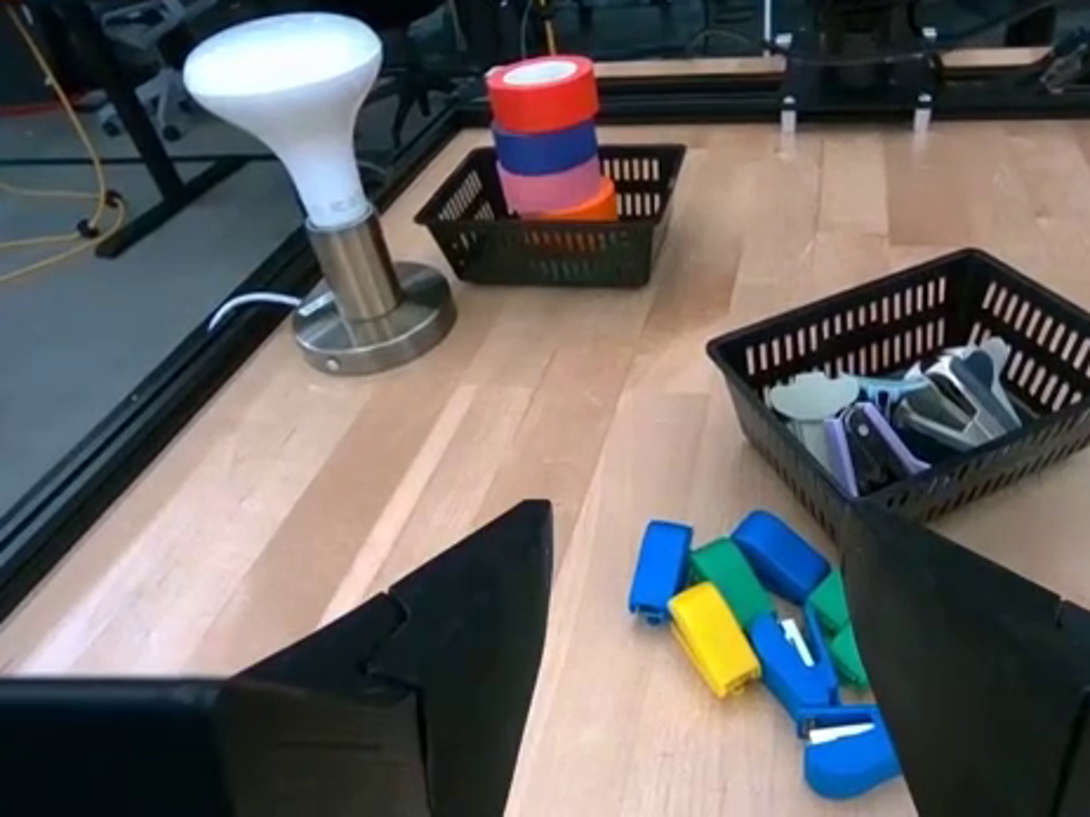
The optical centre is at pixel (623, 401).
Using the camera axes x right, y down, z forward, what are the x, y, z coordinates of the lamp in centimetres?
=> (-16.1, -15.3, 35.4)
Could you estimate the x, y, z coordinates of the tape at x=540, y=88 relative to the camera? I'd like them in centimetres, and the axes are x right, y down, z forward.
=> (-4.6, -17.3, 42.0)
